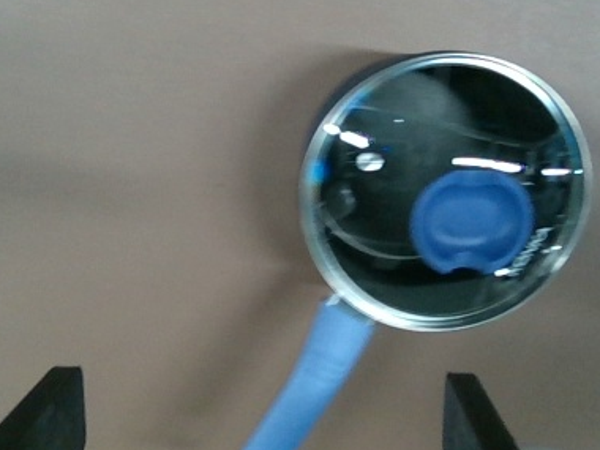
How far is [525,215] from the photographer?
313 mm

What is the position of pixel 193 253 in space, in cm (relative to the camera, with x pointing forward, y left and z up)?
(45.8, 7.9, -2.0)

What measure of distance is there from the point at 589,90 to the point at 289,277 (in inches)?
10.14

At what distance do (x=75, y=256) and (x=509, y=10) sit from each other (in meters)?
0.358

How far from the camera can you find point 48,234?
450 millimetres

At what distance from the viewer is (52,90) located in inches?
16.46

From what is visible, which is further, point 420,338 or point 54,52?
point 420,338

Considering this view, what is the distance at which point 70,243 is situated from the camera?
0.453m

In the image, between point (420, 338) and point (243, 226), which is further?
point (420, 338)

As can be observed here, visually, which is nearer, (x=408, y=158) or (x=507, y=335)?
(x=408, y=158)

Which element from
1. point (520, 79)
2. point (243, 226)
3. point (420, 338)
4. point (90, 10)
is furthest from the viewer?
point (420, 338)

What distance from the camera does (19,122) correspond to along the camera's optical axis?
0.424 metres

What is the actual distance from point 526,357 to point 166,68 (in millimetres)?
355

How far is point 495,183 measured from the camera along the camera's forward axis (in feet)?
1.013

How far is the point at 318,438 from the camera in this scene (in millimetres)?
510

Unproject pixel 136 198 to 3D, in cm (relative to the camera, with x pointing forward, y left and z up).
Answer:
(44.4, 11.8, 2.0)

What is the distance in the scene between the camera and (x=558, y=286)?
477mm

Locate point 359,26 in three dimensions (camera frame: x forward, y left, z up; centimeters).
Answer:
(41.1, -4.1, 13.7)

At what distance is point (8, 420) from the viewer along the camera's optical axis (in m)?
0.126

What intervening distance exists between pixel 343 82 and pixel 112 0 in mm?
166

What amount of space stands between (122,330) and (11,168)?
146 mm

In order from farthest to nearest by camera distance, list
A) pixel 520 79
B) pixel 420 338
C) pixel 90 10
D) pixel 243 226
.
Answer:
pixel 420 338, pixel 243 226, pixel 90 10, pixel 520 79

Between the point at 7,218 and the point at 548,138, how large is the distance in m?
0.376
